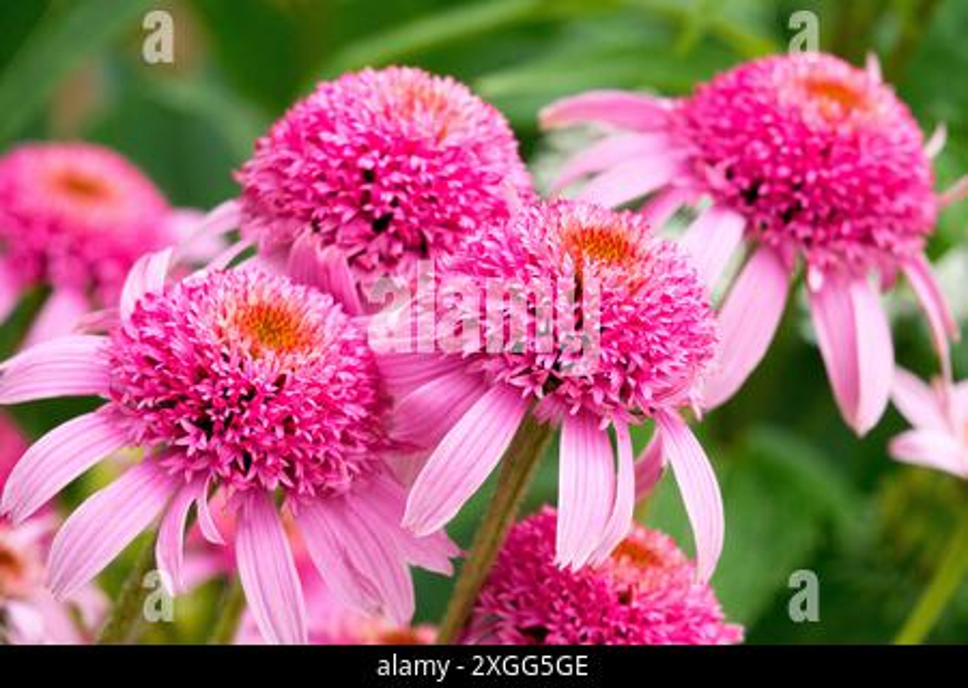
From the image, the width of the pink coneflower at 784,205 is estimated at 8 centimetres.
